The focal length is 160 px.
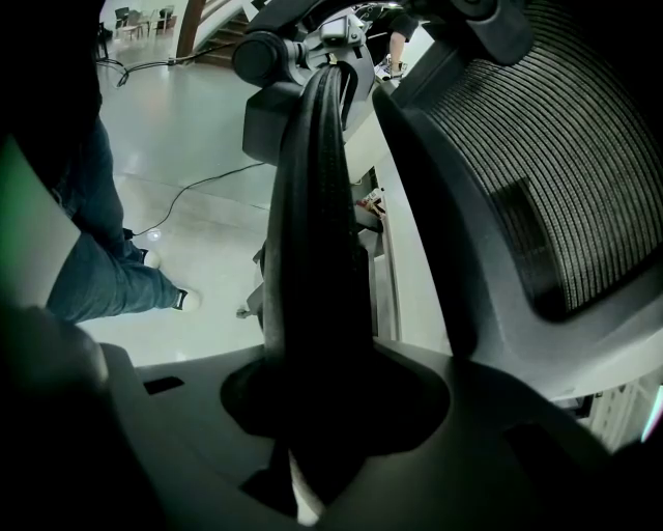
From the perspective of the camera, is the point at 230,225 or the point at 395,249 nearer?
the point at 395,249

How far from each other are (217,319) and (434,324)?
1.20 m

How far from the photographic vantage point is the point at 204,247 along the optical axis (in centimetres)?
84.2

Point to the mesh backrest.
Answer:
(549, 157)

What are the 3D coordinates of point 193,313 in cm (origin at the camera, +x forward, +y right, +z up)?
(72.2, -84.2, -30.9)

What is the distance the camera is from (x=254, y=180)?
0.88 m

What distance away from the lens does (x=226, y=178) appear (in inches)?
29.76

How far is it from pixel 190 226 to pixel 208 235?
0.481ft

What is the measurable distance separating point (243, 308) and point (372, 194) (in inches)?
52.51

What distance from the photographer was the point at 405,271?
635 mm

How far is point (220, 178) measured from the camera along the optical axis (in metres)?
0.73

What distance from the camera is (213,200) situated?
805 millimetres

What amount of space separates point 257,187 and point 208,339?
1007 mm

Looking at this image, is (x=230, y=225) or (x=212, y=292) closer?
(x=212, y=292)

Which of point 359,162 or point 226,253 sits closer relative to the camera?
point 226,253

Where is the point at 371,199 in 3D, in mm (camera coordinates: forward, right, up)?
(1303, 327, 549)

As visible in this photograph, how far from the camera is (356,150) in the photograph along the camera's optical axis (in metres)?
1.10

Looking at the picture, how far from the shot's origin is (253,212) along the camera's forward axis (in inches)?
39.45
